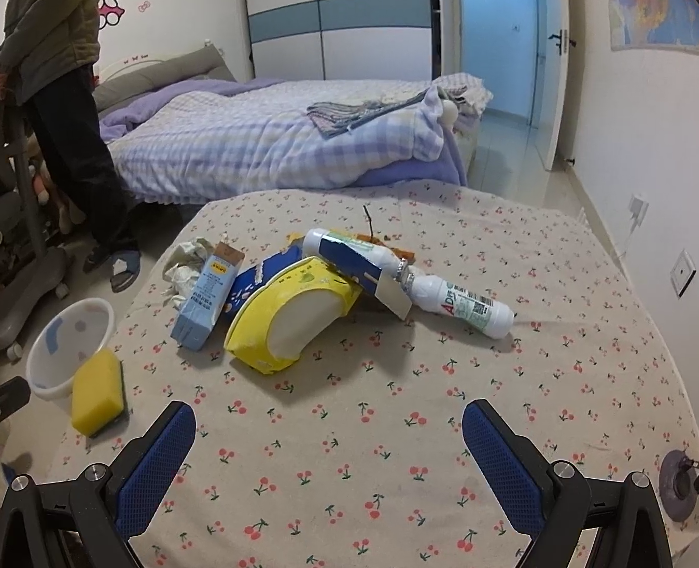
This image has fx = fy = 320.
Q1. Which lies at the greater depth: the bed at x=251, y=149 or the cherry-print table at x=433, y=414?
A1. The bed.

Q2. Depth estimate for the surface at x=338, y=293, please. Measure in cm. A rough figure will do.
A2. 25 centimetres.

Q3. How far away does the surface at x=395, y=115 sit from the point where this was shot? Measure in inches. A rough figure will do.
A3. 19 inches.

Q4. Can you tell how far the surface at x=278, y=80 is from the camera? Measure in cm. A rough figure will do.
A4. 188 centimetres.

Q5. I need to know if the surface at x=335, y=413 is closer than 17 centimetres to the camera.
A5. No.

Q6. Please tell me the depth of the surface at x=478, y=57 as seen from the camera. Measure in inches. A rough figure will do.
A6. 119 inches.

